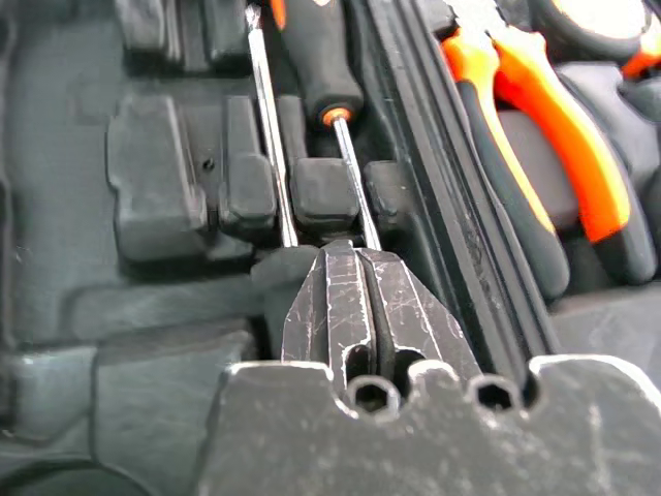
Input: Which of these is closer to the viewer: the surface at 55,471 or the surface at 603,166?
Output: The surface at 55,471
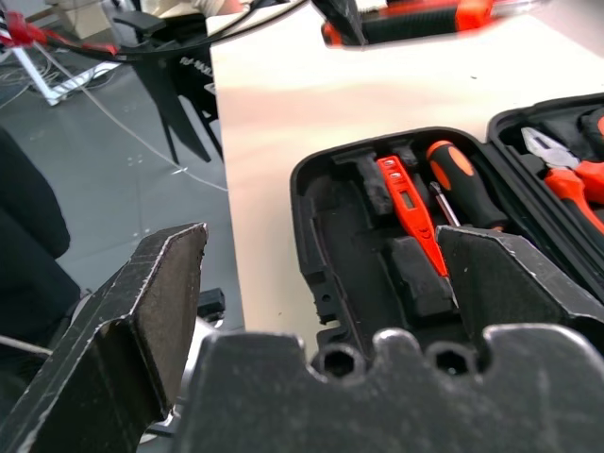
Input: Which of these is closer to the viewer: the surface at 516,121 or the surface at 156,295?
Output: The surface at 156,295
